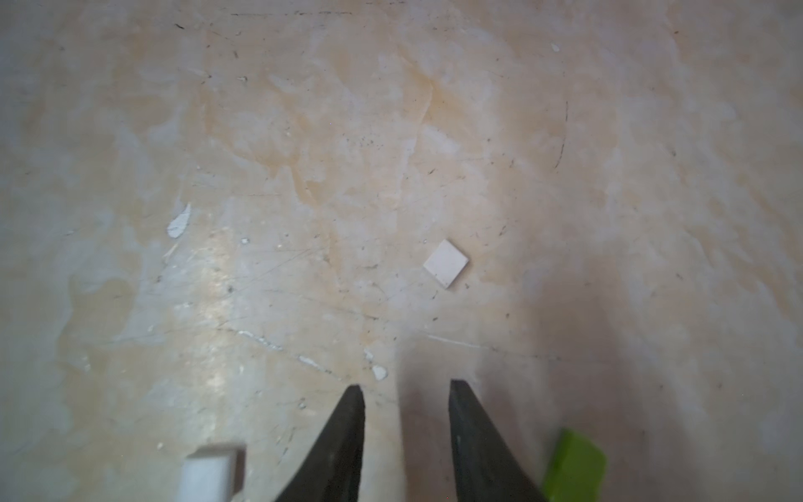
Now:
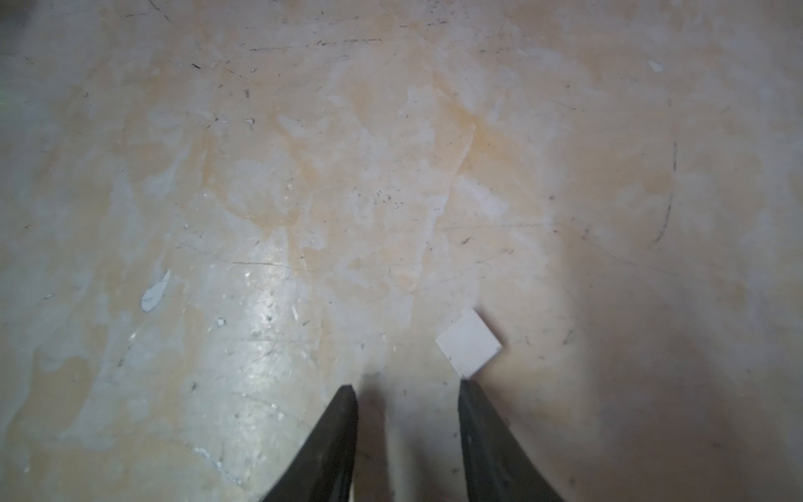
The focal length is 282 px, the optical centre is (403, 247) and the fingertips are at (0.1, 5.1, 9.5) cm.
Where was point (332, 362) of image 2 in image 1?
[341, 260]
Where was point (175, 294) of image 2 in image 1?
[199, 222]
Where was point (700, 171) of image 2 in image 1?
[581, 121]
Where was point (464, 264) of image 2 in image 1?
[431, 187]
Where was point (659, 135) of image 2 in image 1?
[557, 96]
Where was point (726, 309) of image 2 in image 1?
[594, 206]
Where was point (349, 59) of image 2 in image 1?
[326, 28]
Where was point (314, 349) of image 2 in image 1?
[326, 253]
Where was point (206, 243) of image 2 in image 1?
[220, 181]
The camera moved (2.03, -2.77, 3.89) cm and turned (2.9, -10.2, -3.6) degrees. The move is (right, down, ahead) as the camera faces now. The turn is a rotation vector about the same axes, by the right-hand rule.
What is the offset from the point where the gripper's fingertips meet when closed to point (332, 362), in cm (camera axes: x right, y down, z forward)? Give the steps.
Same point in image 1: (341, 260)
Lens distortion: small
Without the rotation = (341, 260) rotated by (-2.9, 10.2, 3.6) degrees = (391, 272)
Shift in y = 272 - 362 = -90 px
Pixels from centre = 272 - 247 = 25 px
Depth = (focal length * move down - pixels from centre * move ahead) / shift = (282 * (-2.77) - 25 * 3.89) / (-90) = (-781.14 - 97.25) / (-90) = -878.39 / (-90) = 9.8 cm
Right of the camera ≈ -2.5 cm
Down from the camera ≈ 3.7 cm
Offset = (right, down, depth) - fingertips = (-2.5, 3.7, 9.8) - (0.1, 5.1, 9.5) = (-2.6, -1.4, 0.3) cm
Between the fingers? maybe
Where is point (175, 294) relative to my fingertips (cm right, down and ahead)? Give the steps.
Same point in image 1: (199, 222)
Lens distortion: small
Without the rotation = (199, 222) rotated by (-2.9, 10.2, 3.6) degrees = (269, 228)
Shift in x = 269 - 175 = 94 px
Pixels from centre = 269 - 403 = -134 px
Depth = (focal length * move right - pixels from centre * move ahead) / shift = (282 * 2.03 - (-134) * 3.89) / 94 = (572.46 - (-521.26)) / 94 = 1093.72 / 94 = 11.6 cm
Right of the camera ≈ -9.5 cm
Down from the camera ≈ 1.8 cm
Offset = (right, down, depth) - fingertips = (-9.5, 1.8, 11.6) - (0.1, 5.1, 9.5) = (-9.6, -3.3, 2.1) cm
Between the fingers? no
